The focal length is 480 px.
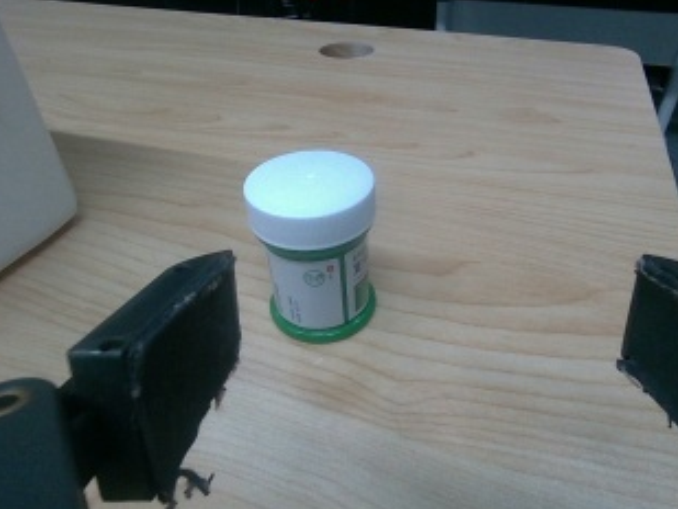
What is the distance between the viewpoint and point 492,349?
159 millimetres

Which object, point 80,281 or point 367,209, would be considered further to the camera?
point 80,281

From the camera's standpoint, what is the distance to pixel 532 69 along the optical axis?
371 millimetres

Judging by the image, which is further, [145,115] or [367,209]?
[145,115]

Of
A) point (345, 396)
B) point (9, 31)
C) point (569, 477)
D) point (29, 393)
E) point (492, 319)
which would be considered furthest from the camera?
point (9, 31)

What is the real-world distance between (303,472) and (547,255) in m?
0.131

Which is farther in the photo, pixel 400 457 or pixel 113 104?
pixel 113 104

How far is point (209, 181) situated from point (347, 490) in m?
0.180

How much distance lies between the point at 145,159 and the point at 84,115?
0.087 m

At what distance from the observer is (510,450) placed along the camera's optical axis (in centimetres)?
13.1

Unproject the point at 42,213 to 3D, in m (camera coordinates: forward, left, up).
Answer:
(0.215, 0.126, 0.017)

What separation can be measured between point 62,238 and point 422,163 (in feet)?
0.586

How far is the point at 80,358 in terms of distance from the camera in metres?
0.064

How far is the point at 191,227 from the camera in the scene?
0.741 feet

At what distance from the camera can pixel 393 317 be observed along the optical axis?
0.174 meters

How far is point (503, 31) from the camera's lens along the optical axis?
137.5 cm

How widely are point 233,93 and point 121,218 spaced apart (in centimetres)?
15.5

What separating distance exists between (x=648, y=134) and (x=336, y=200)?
240 millimetres

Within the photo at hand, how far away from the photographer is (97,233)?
22.6 cm

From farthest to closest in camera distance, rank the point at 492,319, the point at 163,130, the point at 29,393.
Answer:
the point at 163,130, the point at 492,319, the point at 29,393

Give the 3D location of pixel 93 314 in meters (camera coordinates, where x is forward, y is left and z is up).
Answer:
(0.185, 0.091, -0.023)

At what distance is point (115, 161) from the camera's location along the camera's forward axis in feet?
0.919

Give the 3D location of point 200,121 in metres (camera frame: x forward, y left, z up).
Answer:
(0.315, 0.088, 0.085)
